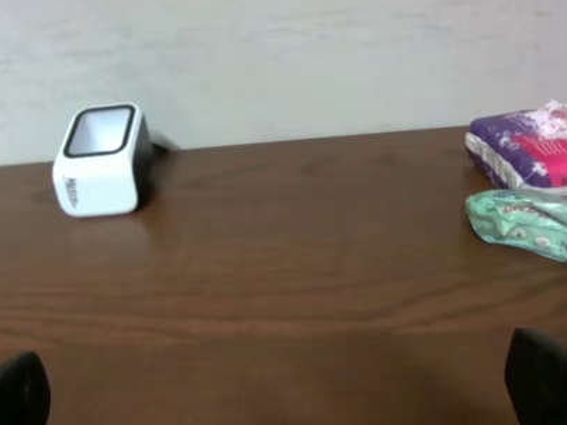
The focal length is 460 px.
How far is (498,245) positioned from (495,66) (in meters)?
0.280

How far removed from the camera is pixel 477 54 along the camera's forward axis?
55.9cm

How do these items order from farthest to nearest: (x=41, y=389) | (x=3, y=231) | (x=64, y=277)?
1. (x=3, y=231)
2. (x=64, y=277)
3. (x=41, y=389)

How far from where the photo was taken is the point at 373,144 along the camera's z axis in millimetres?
591

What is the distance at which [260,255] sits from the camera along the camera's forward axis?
0.410 meters

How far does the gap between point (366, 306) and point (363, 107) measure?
0.329m

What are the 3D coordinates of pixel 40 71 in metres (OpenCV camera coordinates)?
(-0.319, -0.185, 0.581)

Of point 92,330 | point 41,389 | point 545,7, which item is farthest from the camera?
point 545,7

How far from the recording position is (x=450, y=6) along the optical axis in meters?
0.532

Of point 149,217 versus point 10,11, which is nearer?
point 149,217

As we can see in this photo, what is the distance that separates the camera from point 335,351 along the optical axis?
1.019 feet

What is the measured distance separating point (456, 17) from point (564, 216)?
0.964 ft

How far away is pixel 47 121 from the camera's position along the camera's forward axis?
618 mm

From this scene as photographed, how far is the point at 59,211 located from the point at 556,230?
493 mm

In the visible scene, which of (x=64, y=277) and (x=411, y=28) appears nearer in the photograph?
(x=64, y=277)

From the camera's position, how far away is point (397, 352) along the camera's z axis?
0.305 meters

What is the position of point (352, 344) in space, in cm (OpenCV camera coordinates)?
(4.7, 9.0, 31.4)

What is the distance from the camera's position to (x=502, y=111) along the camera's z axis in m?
0.597

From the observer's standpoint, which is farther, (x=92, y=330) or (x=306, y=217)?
(x=306, y=217)

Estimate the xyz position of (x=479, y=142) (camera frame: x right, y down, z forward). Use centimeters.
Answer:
(20.6, -7.3, 49.1)

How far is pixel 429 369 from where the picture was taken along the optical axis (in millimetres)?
292

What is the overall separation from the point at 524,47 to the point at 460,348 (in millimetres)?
417

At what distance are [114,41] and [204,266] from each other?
33.6 centimetres
